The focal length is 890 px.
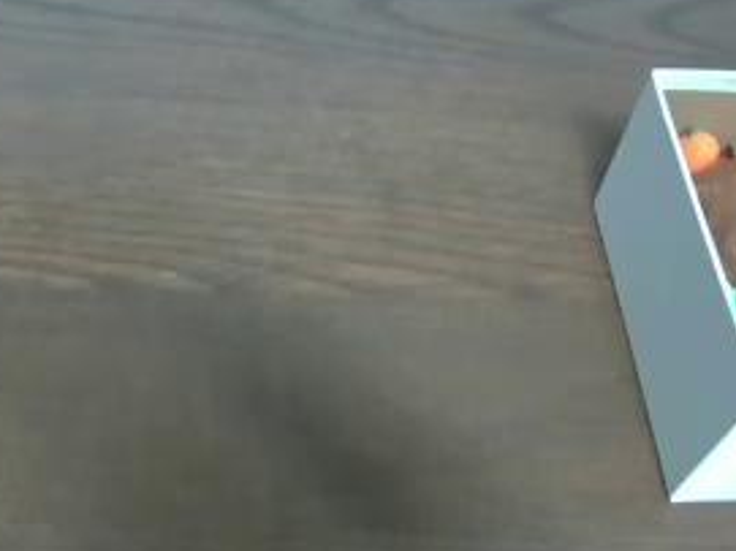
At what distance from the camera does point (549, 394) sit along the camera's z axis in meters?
0.442

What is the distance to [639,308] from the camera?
1.476 feet

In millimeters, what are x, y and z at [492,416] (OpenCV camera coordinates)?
(61, 70, 432)

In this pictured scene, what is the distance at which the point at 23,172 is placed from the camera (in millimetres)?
499

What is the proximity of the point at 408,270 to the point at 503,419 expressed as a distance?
0.099 m

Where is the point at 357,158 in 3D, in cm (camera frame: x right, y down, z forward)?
(-0.7, -6.9, 52.8)

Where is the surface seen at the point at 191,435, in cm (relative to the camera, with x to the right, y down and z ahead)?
(-8.3, 7.6, 41.2)

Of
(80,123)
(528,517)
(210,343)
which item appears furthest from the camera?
(80,123)

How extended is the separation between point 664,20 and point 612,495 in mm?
371

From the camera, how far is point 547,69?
0.590 m

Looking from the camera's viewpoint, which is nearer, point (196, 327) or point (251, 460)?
point (251, 460)

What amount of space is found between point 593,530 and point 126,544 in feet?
0.689

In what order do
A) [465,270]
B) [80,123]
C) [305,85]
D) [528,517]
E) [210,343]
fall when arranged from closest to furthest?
1. [528,517]
2. [210,343]
3. [465,270]
4. [80,123]
5. [305,85]

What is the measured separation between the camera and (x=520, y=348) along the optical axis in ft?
1.498

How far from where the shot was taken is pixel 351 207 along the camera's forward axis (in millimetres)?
505

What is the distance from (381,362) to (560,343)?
0.313ft

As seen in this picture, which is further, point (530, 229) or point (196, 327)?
point (530, 229)

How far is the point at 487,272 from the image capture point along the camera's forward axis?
48.4 cm

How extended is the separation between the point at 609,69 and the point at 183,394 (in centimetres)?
36.0

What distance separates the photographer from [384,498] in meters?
0.401

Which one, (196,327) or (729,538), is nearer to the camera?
(729,538)

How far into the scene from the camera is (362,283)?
473mm

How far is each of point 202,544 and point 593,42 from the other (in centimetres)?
42.5
